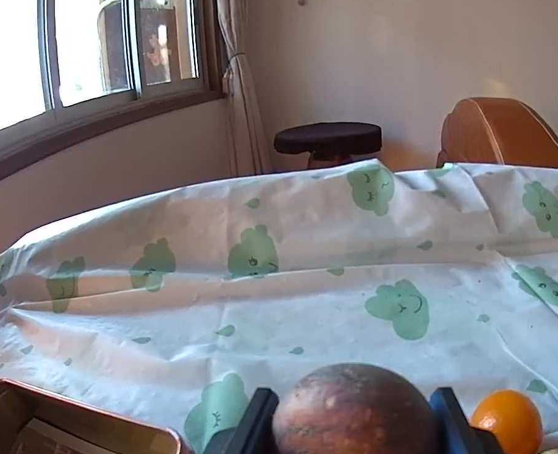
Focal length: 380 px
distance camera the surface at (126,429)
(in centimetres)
about 13.8 centimetres

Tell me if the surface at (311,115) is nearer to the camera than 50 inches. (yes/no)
no

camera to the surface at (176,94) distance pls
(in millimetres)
about 1896 millimetres

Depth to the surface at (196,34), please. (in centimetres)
about 198.9 centimetres

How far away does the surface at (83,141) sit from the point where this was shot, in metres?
about 1.292 metres

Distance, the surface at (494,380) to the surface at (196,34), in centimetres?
about 228.1 centimetres

